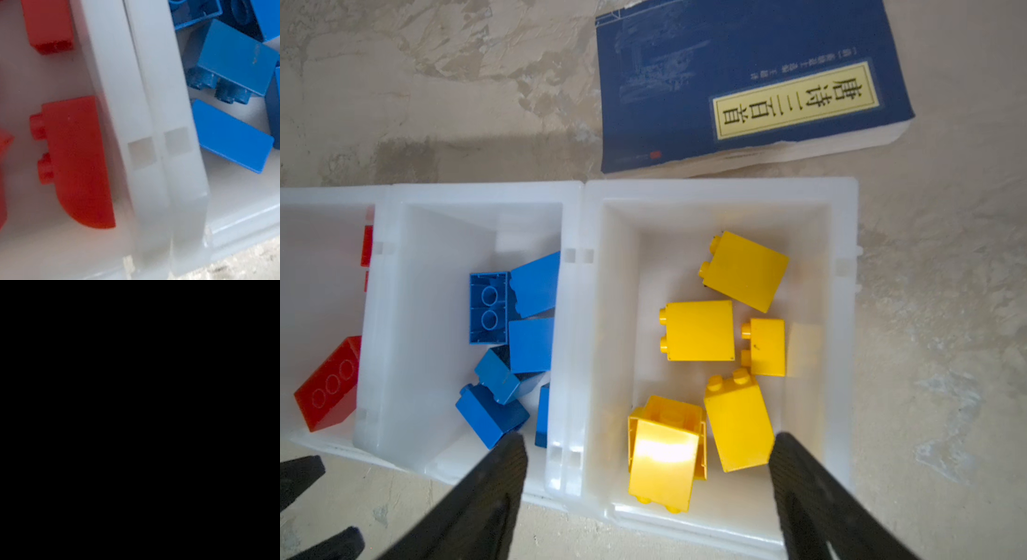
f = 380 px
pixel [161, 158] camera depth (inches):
4.0
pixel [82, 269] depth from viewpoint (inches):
5.4
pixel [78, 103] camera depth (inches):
5.6
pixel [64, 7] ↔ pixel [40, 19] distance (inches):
0.4
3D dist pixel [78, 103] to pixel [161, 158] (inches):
2.0
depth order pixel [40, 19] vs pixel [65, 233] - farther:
pixel [65, 233]
